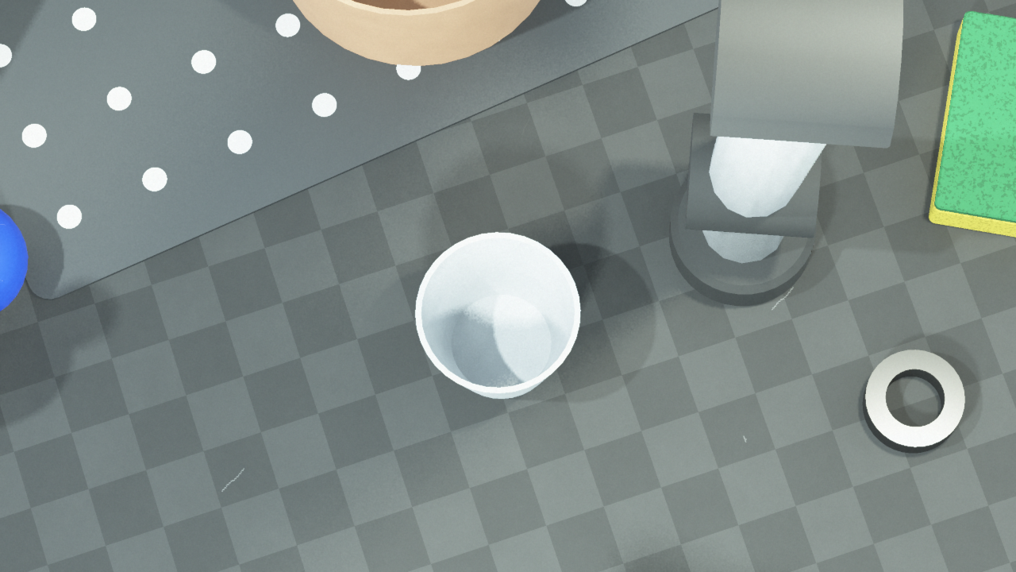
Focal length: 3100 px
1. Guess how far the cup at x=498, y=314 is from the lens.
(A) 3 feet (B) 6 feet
(B)
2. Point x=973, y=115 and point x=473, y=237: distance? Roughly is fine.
1 foot
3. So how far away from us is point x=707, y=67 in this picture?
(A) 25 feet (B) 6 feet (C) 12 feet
(B)
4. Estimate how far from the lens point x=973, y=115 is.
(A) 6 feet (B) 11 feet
(A)
